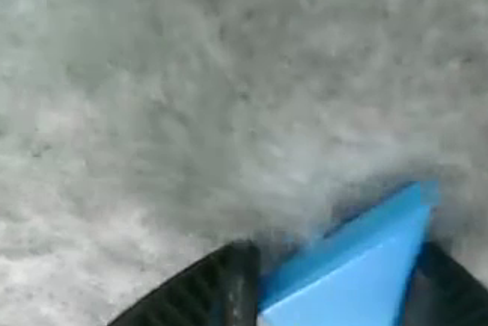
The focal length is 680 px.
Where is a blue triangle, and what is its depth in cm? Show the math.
Location: (345, 301)
Endpoints: (286, 261), (404, 298)
Apparent size = √((404 - 286)² + (298 - 261)²) = 124 px
Actual size ≈ 2.0 cm
Depth = focal length × actual size / apparent size = 680 × 2.0 / 124 = 11.0 cm
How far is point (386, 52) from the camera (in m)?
0.098
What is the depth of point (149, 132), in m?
0.104
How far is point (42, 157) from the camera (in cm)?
10.6
